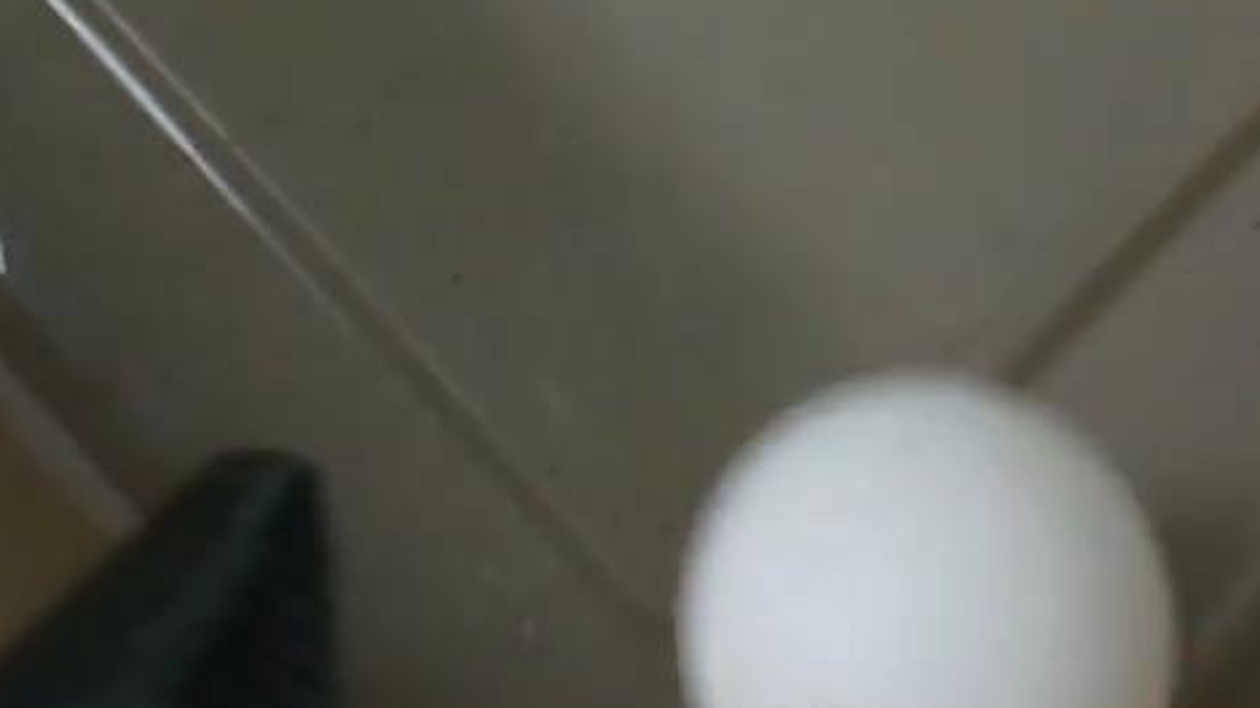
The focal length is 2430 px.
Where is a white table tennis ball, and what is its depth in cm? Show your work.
Pixel: (928, 599)
Edge pixels: (679, 634), (1175, 634)
Apparent size = 1175 − 679 = 496 px
Physical size ≈ 4.3 cm
Depth = focal length × physical size ÷ apparent size = 2430 × 4.3 ÷ 496 = 21.1 cm
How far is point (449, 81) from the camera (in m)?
0.259
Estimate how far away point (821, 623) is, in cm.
20.3
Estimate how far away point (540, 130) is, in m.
0.257
